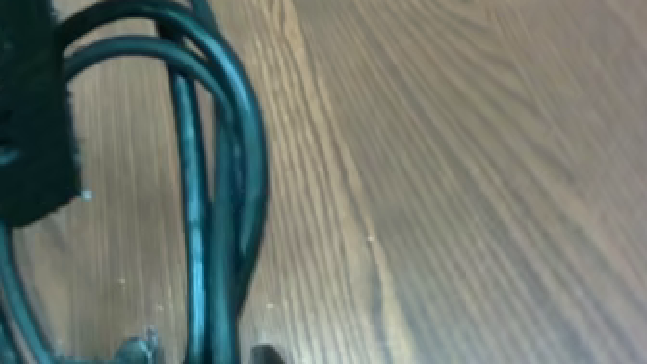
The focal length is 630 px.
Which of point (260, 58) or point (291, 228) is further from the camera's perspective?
point (260, 58)

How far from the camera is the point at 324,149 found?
36.9 cm

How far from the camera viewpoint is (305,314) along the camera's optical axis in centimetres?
31.7

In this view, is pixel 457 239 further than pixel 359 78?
No

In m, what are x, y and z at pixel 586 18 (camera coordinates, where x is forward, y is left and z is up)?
(0.447, -0.173, 0.110)

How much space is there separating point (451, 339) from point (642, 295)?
0.331 ft

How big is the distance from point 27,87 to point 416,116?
0.308 m

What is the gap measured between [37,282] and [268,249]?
0.399 feet

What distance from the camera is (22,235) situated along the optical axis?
12.54 inches

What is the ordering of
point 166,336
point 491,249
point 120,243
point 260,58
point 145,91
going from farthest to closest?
point 260,58 → point 145,91 → point 491,249 → point 120,243 → point 166,336

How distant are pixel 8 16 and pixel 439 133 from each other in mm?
314

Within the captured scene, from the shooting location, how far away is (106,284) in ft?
1.020

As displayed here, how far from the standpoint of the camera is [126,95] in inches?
14.68

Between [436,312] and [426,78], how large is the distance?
15.2 cm

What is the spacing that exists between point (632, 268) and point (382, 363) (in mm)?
142

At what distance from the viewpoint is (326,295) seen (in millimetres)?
324

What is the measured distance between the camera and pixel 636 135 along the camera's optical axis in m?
0.398

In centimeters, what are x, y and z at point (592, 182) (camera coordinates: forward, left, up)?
(37.8, -14.7, 0.1)

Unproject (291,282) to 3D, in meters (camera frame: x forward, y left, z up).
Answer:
(0.325, 0.017, -0.051)

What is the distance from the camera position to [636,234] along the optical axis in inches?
14.31

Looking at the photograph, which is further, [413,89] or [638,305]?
[413,89]

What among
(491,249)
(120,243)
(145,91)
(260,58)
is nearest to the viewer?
(120,243)

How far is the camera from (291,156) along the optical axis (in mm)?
364
